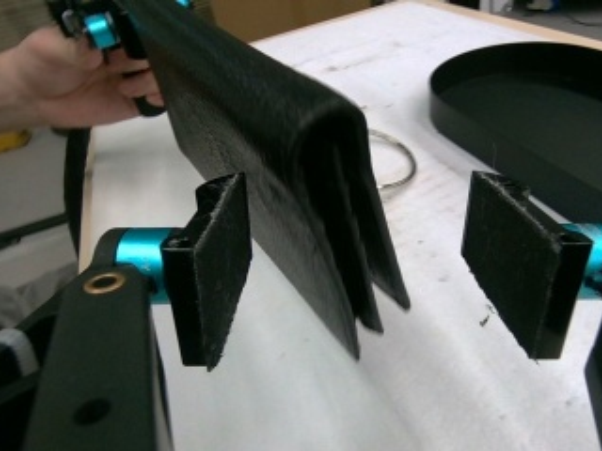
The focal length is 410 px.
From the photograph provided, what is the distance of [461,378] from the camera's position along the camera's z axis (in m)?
0.18

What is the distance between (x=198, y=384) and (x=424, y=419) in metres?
0.11

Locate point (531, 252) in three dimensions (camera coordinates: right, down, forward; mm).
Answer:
(47, 6, 80)

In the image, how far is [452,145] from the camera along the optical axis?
315 millimetres

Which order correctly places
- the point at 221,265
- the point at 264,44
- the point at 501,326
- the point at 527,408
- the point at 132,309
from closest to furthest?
1. the point at 132,309
2. the point at 221,265
3. the point at 527,408
4. the point at 501,326
5. the point at 264,44

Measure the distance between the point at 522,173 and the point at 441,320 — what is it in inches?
4.79

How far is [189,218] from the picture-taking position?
1.007ft

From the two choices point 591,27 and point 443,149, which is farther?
point 591,27

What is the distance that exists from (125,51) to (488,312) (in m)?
0.27

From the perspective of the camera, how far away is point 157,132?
0.43 metres

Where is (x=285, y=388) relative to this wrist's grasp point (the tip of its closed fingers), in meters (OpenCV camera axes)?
(-0.023, 0.069, 0.078)

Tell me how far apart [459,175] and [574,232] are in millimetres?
221

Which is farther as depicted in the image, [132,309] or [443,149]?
[443,149]

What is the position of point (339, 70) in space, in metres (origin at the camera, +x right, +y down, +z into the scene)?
(0.046, -0.183, 0.479)

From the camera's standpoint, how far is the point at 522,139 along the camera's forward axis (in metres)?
0.30

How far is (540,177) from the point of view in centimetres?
23.9

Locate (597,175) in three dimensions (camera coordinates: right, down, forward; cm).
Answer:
(19.4, -3.3, 25.5)

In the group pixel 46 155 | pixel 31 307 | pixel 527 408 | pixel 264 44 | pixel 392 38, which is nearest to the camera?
pixel 527 408

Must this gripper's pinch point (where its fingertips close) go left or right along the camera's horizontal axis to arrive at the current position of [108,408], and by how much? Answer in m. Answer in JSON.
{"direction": "left", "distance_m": 0.039}

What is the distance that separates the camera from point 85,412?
50 millimetres

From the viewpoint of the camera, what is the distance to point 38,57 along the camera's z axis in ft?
0.97

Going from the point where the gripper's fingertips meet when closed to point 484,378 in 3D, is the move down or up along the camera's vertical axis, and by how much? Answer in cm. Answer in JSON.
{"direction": "down", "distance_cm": 6.1}

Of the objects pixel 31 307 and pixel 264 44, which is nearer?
pixel 31 307

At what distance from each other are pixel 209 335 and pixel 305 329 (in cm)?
13.5

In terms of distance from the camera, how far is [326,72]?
0.48 meters

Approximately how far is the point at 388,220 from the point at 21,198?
2002 mm

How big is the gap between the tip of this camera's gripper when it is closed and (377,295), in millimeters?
113
